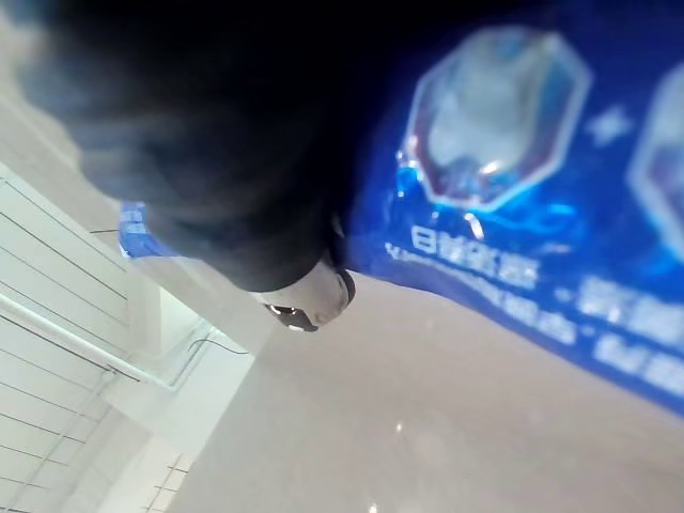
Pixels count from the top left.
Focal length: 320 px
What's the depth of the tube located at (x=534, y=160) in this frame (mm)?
The tube located at (x=534, y=160) sits about 70 millimeters away.
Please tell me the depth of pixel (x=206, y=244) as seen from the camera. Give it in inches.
Close to 3.4 inches.
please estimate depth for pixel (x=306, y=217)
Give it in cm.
8.6 centimeters.
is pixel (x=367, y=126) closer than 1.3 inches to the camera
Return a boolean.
false
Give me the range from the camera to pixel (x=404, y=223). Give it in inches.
3.2 inches, roughly.
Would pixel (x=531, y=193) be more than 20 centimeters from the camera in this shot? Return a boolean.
false
